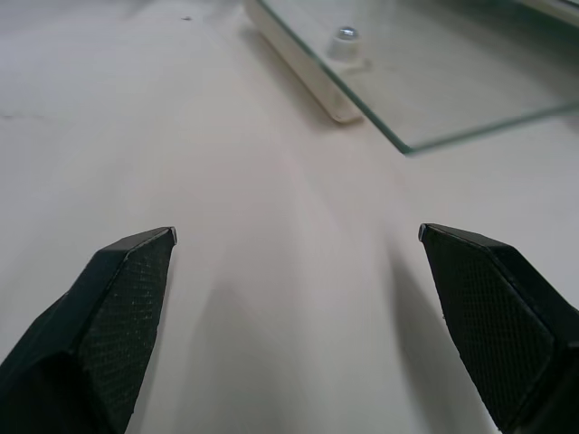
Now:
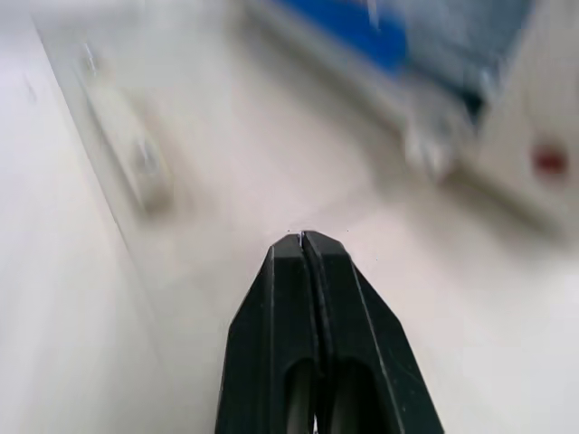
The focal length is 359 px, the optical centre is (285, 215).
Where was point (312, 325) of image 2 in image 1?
on the gripper
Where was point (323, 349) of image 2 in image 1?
on the gripper
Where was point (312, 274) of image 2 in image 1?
on the gripper
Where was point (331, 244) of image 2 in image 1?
on the gripper
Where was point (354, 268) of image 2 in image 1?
on the gripper
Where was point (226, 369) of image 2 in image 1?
on the gripper
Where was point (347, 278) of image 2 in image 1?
on the gripper
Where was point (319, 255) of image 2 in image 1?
on the gripper
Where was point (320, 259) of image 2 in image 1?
on the gripper
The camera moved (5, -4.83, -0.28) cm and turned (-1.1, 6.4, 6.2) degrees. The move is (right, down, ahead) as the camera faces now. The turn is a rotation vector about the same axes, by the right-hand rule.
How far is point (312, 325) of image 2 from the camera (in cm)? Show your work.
Same point in image 1: it moves with the camera, so can't triangulate
Depth by eye ≈ 6.1 cm
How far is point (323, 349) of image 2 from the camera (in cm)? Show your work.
Same point in image 1: it moves with the camera, so can't triangulate
Depth by eye ≈ 5.9 cm
